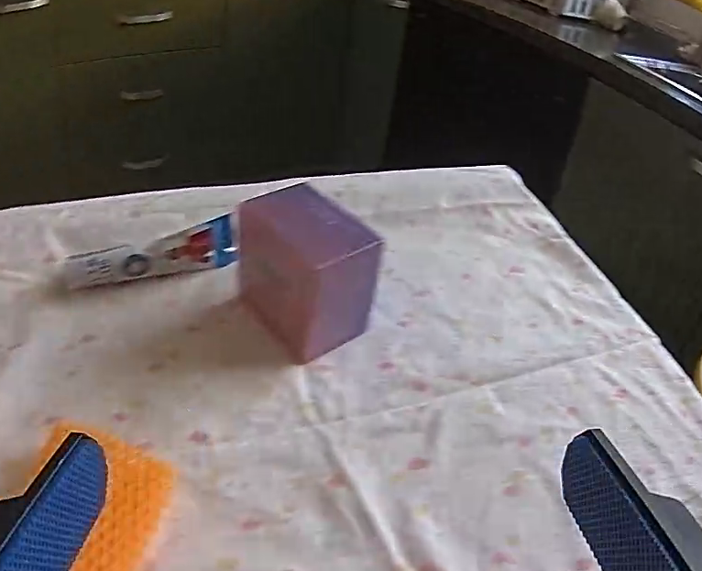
(1) Work out which of point x=23, y=164 and point x=488, y=338 is closer to the camera.
Solution: point x=488, y=338
(2) does point x=246, y=195 exceed 8 inches in distance from the camera
Solution: yes
(3) Point x=429, y=75 closer than point x=367, y=52?
Solution: yes
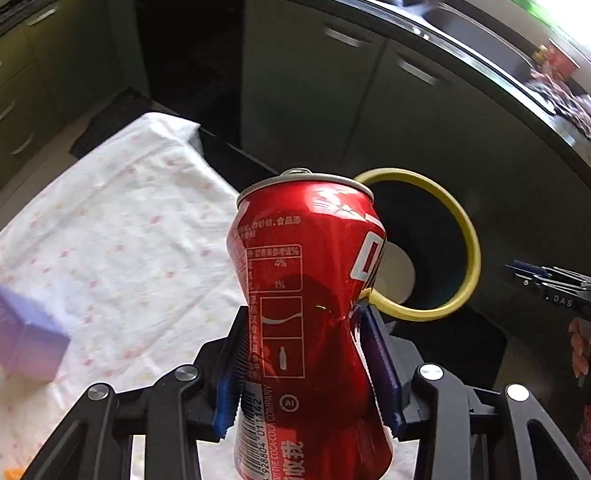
(4) Work out which of point x=183, y=92 and point x=88, y=373 is closer to the camera.
Solution: point x=88, y=373
(5) does point x=337, y=151 exceed 60 inches in distance from the camera
Solution: no
(6) Point x=492, y=130 closer than point x=131, y=180?
Solution: no
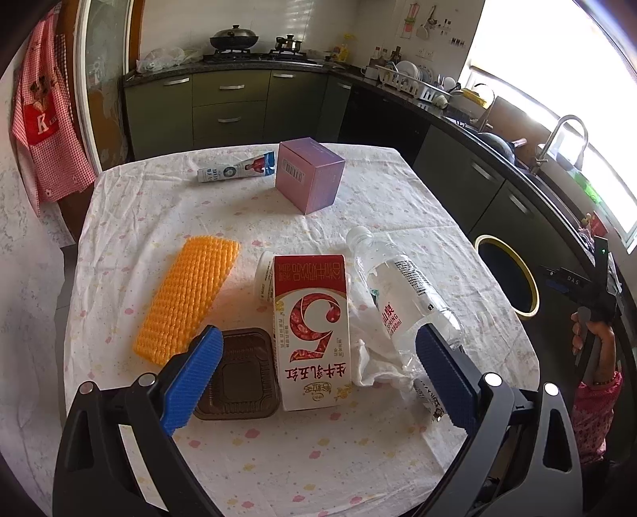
(7) Work out which of point x=215, y=460 and point x=436, y=116 is closer to the camera.
Solution: point x=215, y=460
(8) does point x=349, y=178 exceed 10 inches in distance from the camera
Solution: yes
(9) Point x=465, y=85 closer than point x=233, y=382?
Solution: no
